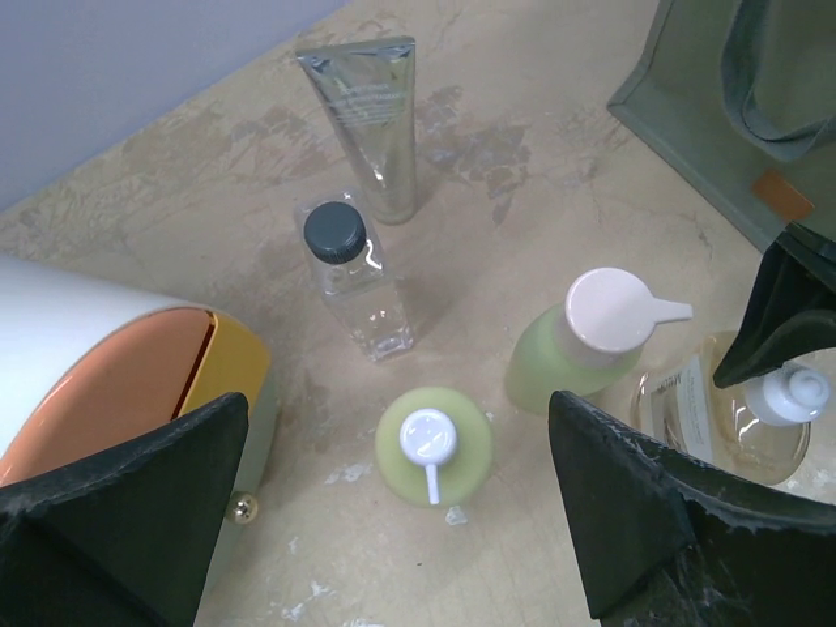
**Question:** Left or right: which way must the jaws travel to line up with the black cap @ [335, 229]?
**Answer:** Left.

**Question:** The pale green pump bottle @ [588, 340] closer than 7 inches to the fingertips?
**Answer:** yes

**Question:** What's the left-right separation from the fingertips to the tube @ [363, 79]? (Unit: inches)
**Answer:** It comes to 1.2 inches left.

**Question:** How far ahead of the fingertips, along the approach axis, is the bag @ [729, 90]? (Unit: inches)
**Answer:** I'd say 10.3 inches.

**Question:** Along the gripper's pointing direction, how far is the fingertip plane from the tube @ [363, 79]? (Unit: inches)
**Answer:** Roughly 10.3 inches.

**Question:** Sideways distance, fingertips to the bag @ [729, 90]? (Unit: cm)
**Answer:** 21.8 centimeters right to line up with the bag @ [729, 90].

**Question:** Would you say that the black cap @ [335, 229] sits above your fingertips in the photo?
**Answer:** Yes.

